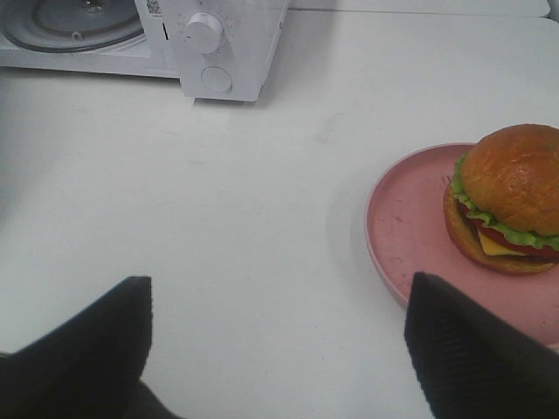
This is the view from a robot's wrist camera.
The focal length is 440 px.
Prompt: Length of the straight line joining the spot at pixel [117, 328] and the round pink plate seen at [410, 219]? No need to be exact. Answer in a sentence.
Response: Going straight from the spot at pixel [117, 328] to the round pink plate seen at [410, 219] covers 354 millimetres.

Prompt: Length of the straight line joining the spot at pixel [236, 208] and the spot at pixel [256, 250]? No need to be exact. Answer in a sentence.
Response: Going straight from the spot at pixel [236, 208] to the spot at pixel [256, 250] covers 55 millimetres.

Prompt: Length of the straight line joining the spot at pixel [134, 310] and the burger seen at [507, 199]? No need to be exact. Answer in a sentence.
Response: Going straight from the spot at pixel [134, 310] to the burger seen at [507, 199] covers 289 millimetres.

